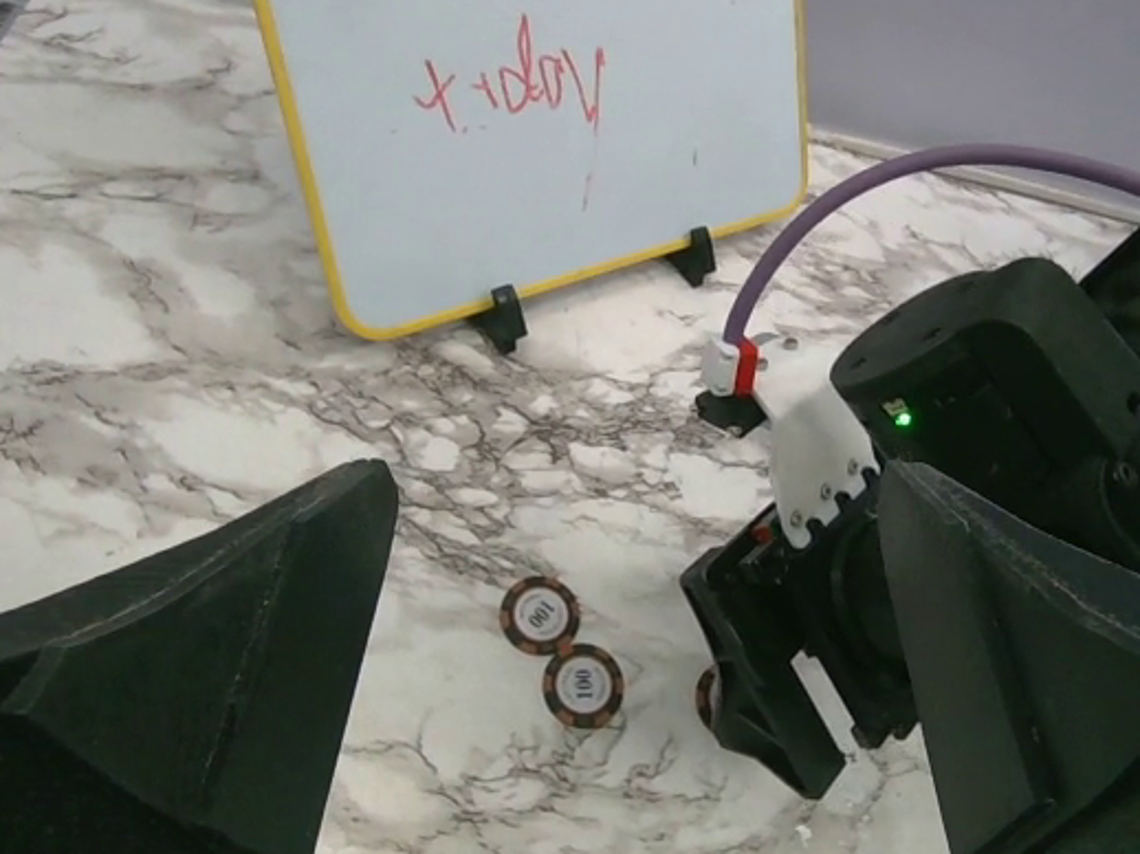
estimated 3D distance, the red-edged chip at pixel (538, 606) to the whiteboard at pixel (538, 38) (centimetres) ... 30.5
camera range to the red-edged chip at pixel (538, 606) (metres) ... 0.431
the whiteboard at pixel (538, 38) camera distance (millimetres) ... 476
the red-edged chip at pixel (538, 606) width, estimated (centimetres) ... 3.8
